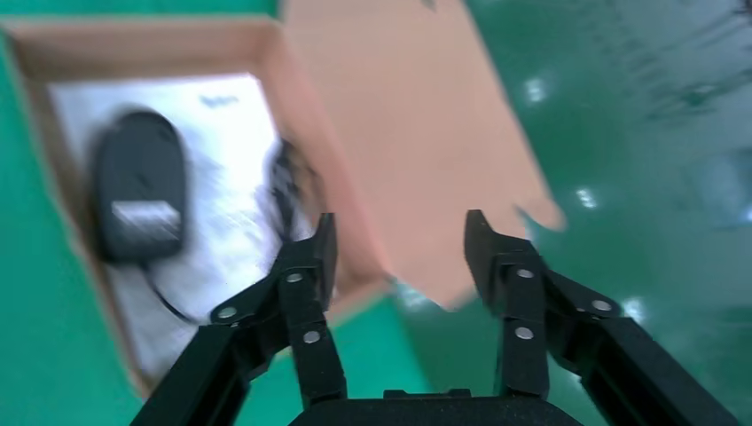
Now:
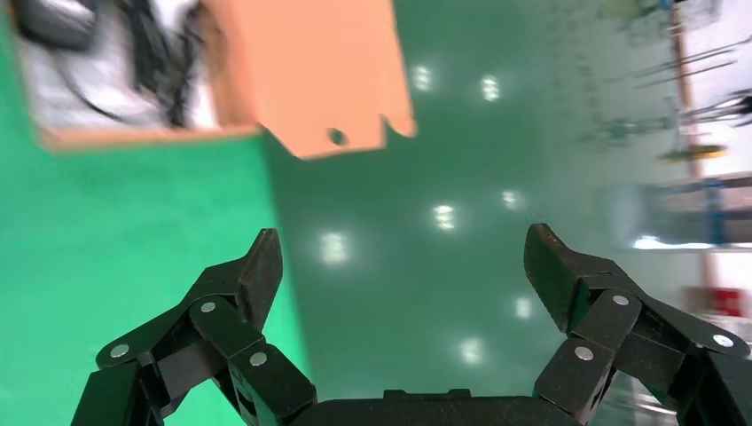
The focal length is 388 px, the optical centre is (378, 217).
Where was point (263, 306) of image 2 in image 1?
on the gripper
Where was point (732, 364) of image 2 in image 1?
on the gripper
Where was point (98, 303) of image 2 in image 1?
out of view
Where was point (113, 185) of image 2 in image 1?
hidden
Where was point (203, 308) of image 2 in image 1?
on the gripper
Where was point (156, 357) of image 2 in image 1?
on the gripper
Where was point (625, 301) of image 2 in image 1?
on the gripper
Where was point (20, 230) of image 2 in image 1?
out of view
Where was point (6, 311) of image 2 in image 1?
out of view
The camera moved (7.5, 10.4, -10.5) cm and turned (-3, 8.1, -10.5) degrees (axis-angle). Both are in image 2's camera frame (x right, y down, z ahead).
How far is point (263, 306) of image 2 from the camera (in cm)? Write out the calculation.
In image 1: it moves with the camera, so can't triangulate
Depth by eye ≈ 12.6 cm
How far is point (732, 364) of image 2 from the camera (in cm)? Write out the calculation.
In image 1: it moves with the camera, so can't triangulate
Depth by eye ≈ 8.0 cm
